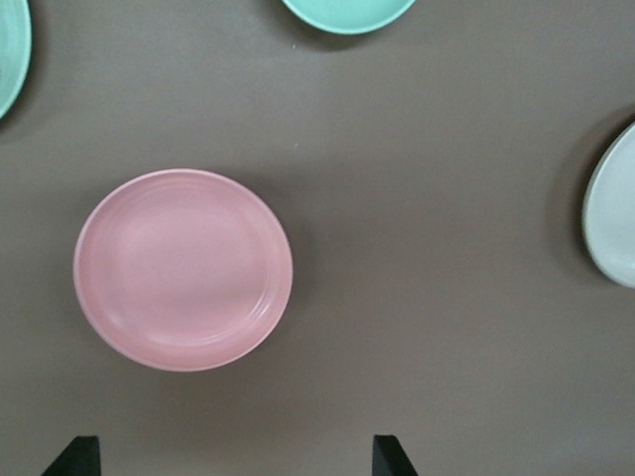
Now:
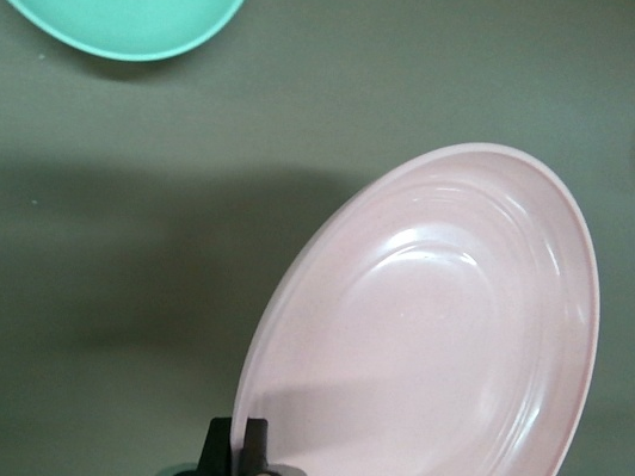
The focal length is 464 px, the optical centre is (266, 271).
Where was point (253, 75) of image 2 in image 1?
[430, 22]
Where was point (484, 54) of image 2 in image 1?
out of view
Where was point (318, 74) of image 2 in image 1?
[479, 8]
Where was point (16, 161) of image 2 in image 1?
[282, 119]
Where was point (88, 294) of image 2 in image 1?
[332, 203]
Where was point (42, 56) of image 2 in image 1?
[292, 46]
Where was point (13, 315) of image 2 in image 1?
[287, 224]
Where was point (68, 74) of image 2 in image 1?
[308, 53]
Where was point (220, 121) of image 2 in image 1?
[409, 62]
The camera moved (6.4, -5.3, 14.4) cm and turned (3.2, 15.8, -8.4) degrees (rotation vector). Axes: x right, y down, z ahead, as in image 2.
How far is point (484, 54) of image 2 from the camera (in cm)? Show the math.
Same point in image 1: out of view, so can't triangulate
Depth by eye ≈ 34.5 cm
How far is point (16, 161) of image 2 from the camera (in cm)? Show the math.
Same point in image 1: (282, 119)
Lens distortion: small
Without the rotation = (282, 119) rotated by (-3.2, -15.8, 8.4) degrees = (174, 139)
Disparity in x = 174 - 16 = 158 px
Pixels from centre = 174 - 266 = -92 px
Depth = (focal length × move right - pixels from centre × move ahead) / disparity = (464 × 6.4 - (-92) × 14.4) / 158 = (2969.6 - (-1324.8)) / 158 = 4294.4 / 158 = 27.2 cm
